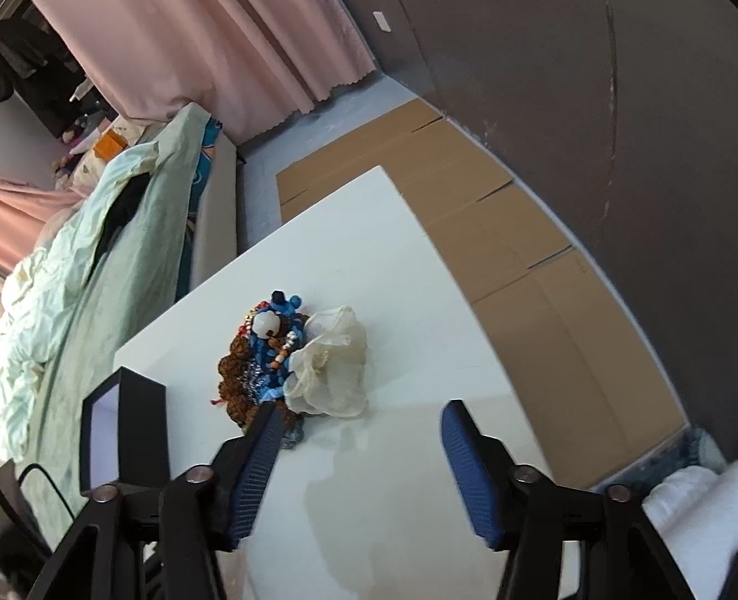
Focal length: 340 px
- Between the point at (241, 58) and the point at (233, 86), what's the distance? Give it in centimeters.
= 14.0
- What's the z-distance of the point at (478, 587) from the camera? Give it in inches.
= 4.7
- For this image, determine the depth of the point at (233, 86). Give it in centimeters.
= 121.8
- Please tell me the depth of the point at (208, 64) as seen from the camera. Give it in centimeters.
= 109.3
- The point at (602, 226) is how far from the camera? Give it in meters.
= 0.510
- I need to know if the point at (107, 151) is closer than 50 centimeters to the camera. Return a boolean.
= false
